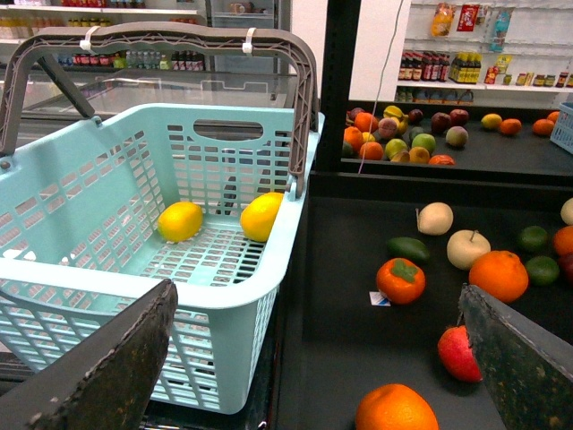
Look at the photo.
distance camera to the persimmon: 64.6 cm
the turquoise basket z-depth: 49.2 cm
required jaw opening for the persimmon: 8.4 cm
